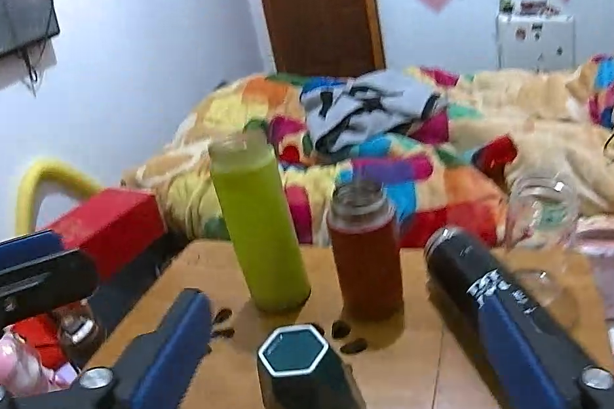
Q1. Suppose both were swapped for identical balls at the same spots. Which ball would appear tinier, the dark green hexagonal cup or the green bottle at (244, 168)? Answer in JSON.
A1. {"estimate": "the green bottle"}

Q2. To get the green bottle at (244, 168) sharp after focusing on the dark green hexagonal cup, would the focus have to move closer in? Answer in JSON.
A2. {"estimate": "no"}

